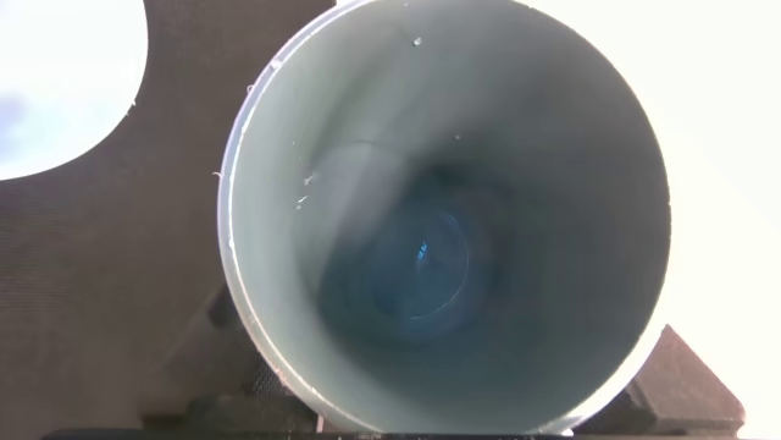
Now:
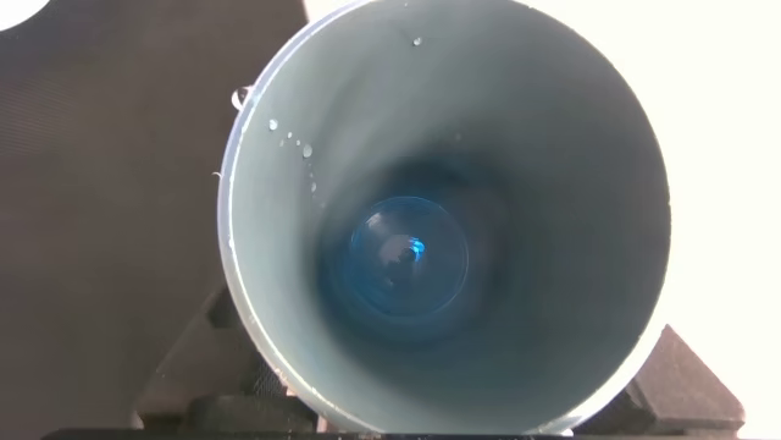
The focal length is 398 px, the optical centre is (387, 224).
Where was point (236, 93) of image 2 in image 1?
hidden
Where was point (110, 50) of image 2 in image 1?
[151, 116]
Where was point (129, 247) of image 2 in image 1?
[139, 307]
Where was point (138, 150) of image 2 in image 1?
[162, 212]
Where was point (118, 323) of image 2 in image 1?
[115, 384]
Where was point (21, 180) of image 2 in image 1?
[43, 244]
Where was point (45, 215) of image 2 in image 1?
[61, 278]
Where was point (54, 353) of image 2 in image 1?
[44, 418]
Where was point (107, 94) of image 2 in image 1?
[141, 158]
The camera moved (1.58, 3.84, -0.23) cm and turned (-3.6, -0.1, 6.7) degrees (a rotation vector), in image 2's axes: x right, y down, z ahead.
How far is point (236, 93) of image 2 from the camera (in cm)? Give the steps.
In image 1: hidden, so can't triangulate
Depth ≈ 29.1 cm
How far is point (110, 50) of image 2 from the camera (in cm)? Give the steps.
In image 1: (151, 116)
Lens distortion: small
Corrected for the turn = (151, 116) rotated by (3.6, 0.1, -6.7) degrees = (135, 118)
Disparity in y = 118 - 50 = 68 px
Pixels from centre = 118 - 224 = -106 px
Depth = (focal length * move down - pixels from centre * move ahead) / disparity = (398 * 3.84 - (-106) * (-0.23)) / 68 = (1528.32 - 24.38) / 68 = 1503.94 / 68 = 22.1 cm
